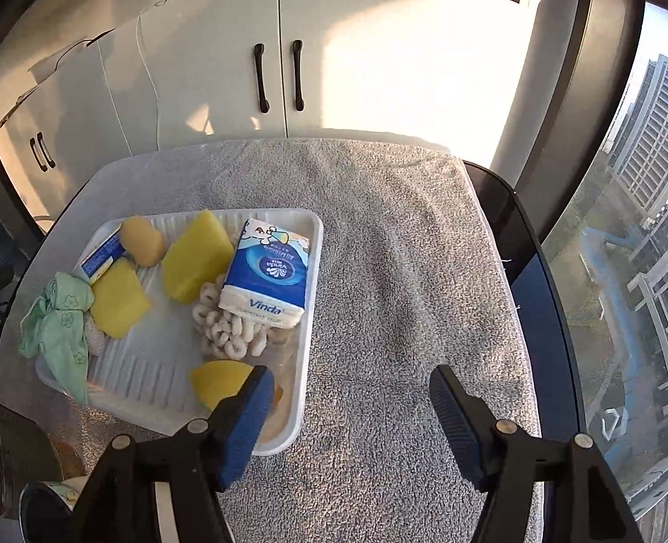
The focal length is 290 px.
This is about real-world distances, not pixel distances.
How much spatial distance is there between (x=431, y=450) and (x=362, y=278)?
5.74 inches

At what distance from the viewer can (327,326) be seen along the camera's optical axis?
21.3 centimetres

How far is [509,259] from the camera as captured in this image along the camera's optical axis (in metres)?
0.267

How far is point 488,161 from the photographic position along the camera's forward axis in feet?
1.564

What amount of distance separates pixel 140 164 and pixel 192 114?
0.135 meters

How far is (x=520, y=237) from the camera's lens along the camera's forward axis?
288 mm

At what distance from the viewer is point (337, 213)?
11.48 inches

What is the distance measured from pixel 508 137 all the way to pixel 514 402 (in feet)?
1.568

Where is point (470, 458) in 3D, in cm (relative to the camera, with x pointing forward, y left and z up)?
(6.4, -3.9, -5.4)

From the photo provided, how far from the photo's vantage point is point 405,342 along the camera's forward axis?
0.200m

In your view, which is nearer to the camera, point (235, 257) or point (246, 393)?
point (246, 393)

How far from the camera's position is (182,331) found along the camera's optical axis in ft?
0.688

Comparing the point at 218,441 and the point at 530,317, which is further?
the point at 530,317

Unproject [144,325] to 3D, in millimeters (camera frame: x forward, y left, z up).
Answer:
(213, 169, -44)

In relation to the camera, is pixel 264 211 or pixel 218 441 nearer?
pixel 218 441

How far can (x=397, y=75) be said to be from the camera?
0.376 meters

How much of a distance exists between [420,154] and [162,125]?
496 millimetres

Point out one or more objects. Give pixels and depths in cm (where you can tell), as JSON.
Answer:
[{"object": "dark round table", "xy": [528, 233], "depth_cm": 29.2}, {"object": "dark-framed window", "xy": [655, 252]}]
